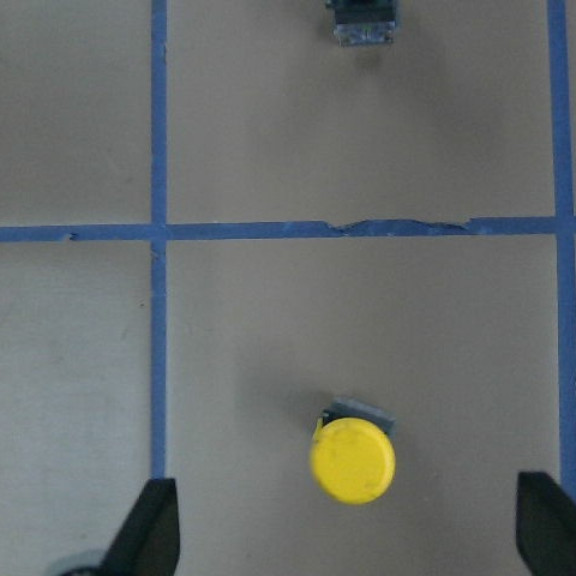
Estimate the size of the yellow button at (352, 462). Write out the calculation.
Real span ≈ 4.0 cm
Edges: (352, 418), (352, 503)
Span in the image = 503 − 418 = 85 px
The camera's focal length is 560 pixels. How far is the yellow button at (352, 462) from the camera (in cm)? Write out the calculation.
Depth = focal length × real span ÷ span in the image = 560 × 4.0 ÷ 85 = 26.4 cm
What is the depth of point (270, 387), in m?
0.333
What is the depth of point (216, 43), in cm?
34.1
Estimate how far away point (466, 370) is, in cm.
31.6
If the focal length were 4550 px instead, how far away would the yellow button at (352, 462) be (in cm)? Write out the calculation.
Depth = focal length × real span ÷ span in the image = 4550 × 4.0 ÷ 85 = 214.1 cm
